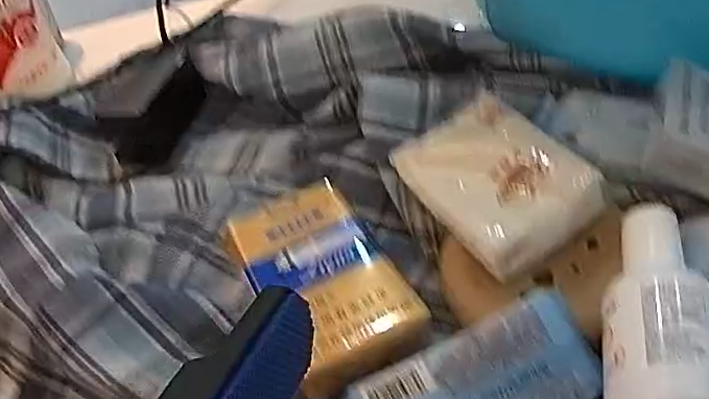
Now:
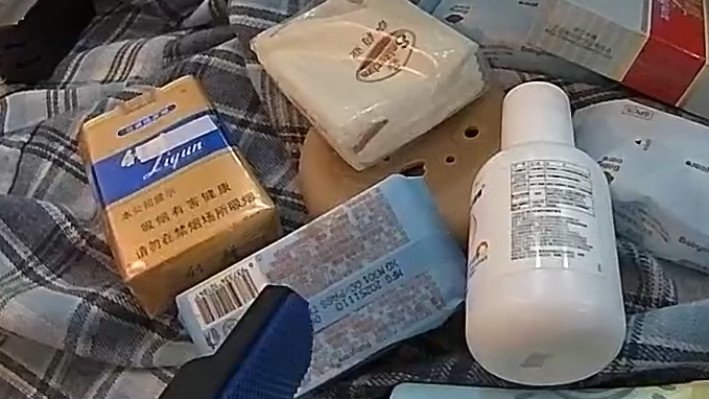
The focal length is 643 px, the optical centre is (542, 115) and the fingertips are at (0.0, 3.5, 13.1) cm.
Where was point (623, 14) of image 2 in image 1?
out of view
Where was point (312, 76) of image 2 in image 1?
[455, 196]
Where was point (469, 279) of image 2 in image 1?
[606, 377]
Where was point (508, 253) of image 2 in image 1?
[642, 359]
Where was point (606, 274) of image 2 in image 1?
out of view
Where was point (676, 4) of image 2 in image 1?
out of view
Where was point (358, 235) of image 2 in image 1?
[512, 340]
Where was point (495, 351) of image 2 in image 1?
out of view
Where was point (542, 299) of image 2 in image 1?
[667, 394]
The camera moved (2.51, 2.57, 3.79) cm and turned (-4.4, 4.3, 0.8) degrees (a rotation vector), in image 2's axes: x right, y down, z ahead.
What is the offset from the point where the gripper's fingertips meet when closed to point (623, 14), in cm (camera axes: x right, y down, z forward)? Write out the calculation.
Same point in image 1: out of view, so can't triangulate
Depth ~ 20.6 cm
Right of the camera = (x - centre x) * depth / focal length = (623 - 542) * 20.6 / 643 = 2.6 cm
Down from the camera = (y - centre y) * depth / focal length = (14 - 115) * 20.6 / 643 = -3.2 cm
Offset = (right, down, depth) - fingertips = (2.6, -3.2, 20.6) - (0.0, 3.5, 13.1) = (2.6, -6.7, 7.5) cm
If I closed now, would that point be between the fingertips? no
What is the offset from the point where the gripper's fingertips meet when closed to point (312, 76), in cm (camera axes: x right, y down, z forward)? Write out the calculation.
Same point in image 1: (455, 196)
Lens distortion: too large to triangulate
Depth ~ 20.0 cm
Right of the camera ~ -7.5 cm
Down from the camera ~ -1.3 cm
Offset = (right, down, depth) - fingertips = (-7.5, -1.3, 20.0) - (0.0, 3.5, 13.1) = (-7.5, -4.8, 6.9) cm
If I closed now, would that point be between the fingertips? no
